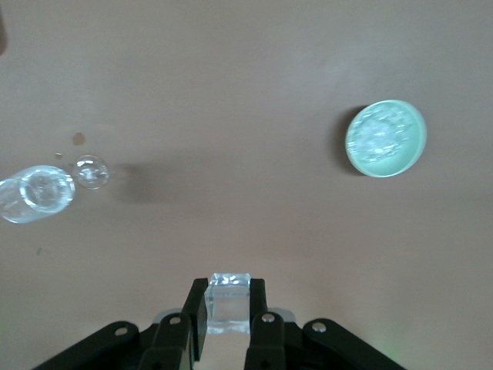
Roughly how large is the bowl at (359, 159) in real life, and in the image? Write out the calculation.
Physical span ≈ 14.2 cm
Opposite edges: (345, 146), (426, 130)
Apparent span = sqrt((426 - 345)^2 + (146 - 130)^2) = 83 px
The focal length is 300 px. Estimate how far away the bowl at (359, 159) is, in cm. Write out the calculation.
Distance = focal length * physical span / apparent span = 300 * 14.2 / 83 = 51.3 cm
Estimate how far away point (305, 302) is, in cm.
66.4
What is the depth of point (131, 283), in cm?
65.4
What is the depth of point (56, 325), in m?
0.682
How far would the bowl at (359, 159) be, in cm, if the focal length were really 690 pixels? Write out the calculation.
Distance = focal length * physical span / apparent span = 690 * 14.2 / 83 = 118.0 cm
